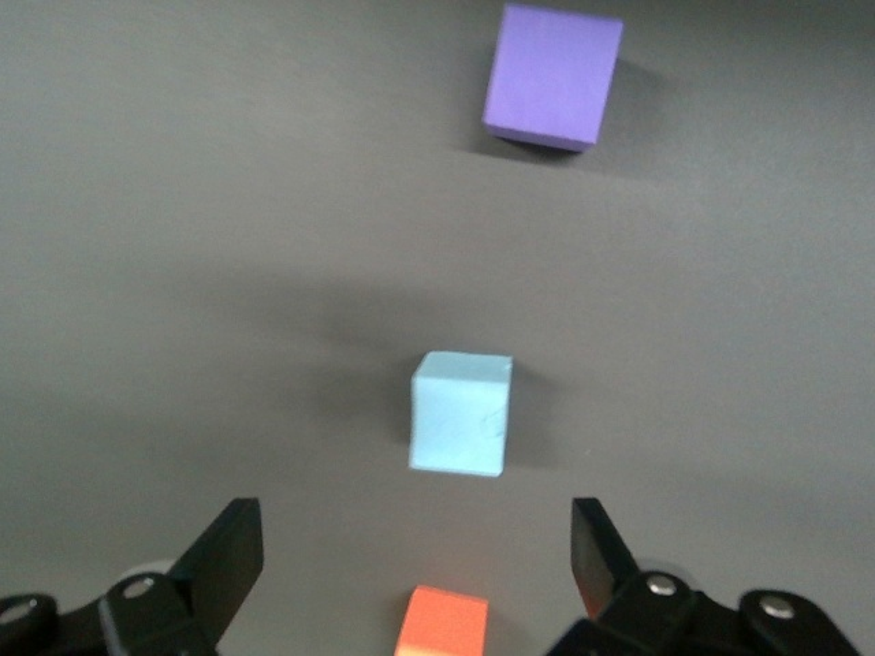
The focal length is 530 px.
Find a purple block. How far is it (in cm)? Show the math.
Position in the image: (554, 62)
Endpoints: (494, 65), (608, 87)
Size in pixels = √((608 - 494)² + (87 - 65)²) = 116 px
Actual size ≈ 6.1 cm
Distance from the camera = focal length × actual size / size in pixels = 530 × 6.1 / 116 = 27.9 cm
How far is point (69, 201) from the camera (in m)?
0.402
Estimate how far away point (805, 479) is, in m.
0.360
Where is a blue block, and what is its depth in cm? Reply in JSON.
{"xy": [460, 388], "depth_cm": 32.4}
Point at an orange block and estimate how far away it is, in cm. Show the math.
Position in the image: (445, 622)
Endpoints: (405, 620), (484, 628)
Size in pixels = √((484 - 405)² + (628 - 620)²) = 79 px
Actual size ≈ 6.1 cm
Distance from the camera = focal length × actual size / size in pixels = 530 × 6.1 / 79 = 40.9 cm
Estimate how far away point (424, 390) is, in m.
0.327
